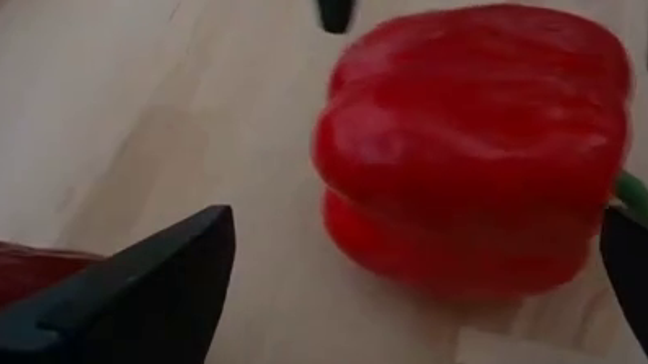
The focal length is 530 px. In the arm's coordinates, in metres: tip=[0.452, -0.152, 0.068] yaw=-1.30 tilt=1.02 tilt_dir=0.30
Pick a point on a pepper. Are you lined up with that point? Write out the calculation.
Pepper: at (472, 154)
Spot straight below the gripper: (421, 335)
Gap right in the picture ≈ 0.011 m
Gap up in the picture ≈ 0.018 m
Picture right, in the arm's axes = (cos(yaw), sin(yaw)) = (cos(-1.30), sin(-1.30)) = (0.267, -0.964)
Picture up, in the arm's axes = (-sin(yaw), cos(yaw)) = (0.964, 0.267)
Move = gap right * picture right + gap up * picture up = 0.011 * (0.267, -0.964) + 0.018 * (0.964, 0.267) = (0.020, -0.006) m
Target = tip + move = (0.452, -0.152) + (0.020, -0.006) = (0.472, -0.158) m
Length of the move = sqrt(0.020^2 + (-0.006)^2) = 0.021 m
Lined up (within 0.02 m)? 0.021 >= 0.02, so no
